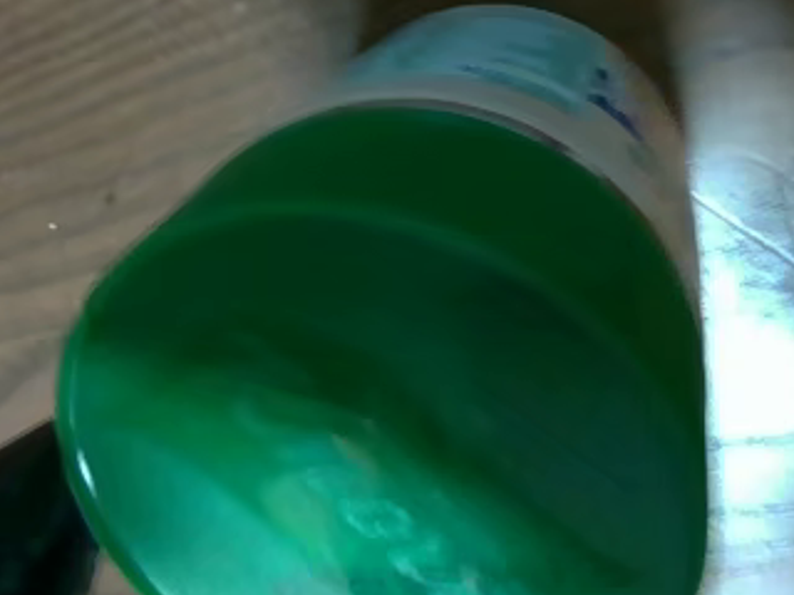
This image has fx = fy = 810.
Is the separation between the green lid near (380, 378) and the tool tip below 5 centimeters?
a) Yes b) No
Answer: a
